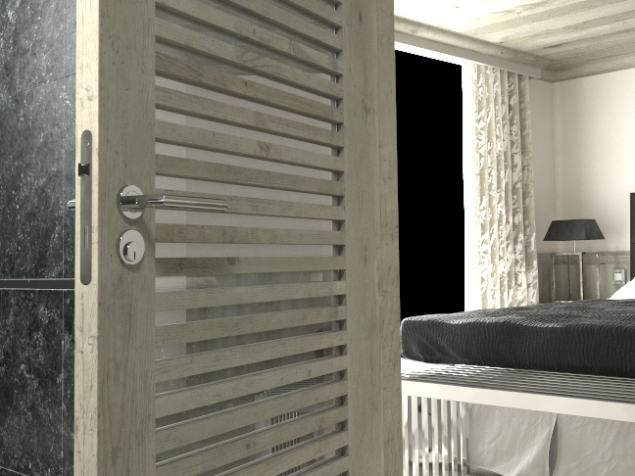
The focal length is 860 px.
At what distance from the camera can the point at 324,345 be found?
2210 mm

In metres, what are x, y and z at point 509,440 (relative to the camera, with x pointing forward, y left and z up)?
(4.20, -0.94, -1.01)

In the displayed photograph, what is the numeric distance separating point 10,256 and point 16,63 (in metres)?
0.57

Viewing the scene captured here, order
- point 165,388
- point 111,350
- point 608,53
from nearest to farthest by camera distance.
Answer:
1. point 111,350
2. point 165,388
3. point 608,53

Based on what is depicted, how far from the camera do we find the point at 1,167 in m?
2.82

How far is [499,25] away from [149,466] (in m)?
5.03

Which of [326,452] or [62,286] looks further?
[62,286]

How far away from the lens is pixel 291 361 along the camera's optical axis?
83.4 inches

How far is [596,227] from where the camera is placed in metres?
6.82

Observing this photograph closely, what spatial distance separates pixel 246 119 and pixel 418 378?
2.31 metres

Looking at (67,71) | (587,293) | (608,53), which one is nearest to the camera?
(67,71)

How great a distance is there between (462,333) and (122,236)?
3127 millimetres

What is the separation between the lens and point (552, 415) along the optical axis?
402 cm

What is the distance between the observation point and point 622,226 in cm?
693

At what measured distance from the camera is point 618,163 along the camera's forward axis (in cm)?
695

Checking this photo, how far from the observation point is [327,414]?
2.21 m

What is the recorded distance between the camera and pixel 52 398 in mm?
2523

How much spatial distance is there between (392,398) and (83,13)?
141cm

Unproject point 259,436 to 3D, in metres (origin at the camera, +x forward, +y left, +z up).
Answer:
(1.96, 0.12, -0.44)

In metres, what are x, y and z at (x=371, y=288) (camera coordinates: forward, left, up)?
(2.44, -0.15, -0.14)

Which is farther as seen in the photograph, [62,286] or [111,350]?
[62,286]

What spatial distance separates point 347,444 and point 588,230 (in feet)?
16.2

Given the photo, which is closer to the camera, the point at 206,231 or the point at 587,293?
the point at 206,231
